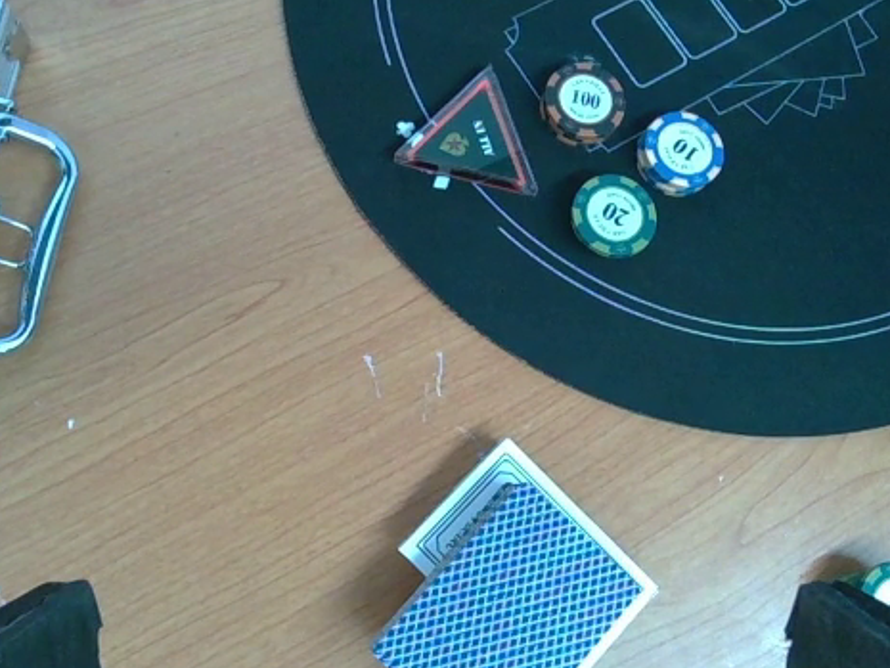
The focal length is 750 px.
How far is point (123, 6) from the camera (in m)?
0.362
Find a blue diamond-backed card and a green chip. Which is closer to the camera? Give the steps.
Blue diamond-backed card: at (536, 594), depth: about 28.6 cm
Green chip: at (613, 213), depth: about 34.6 cm
Comparison: 28.6 < 34.6
Answer: blue diamond-backed card
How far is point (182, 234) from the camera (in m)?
0.340
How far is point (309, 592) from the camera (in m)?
0.311
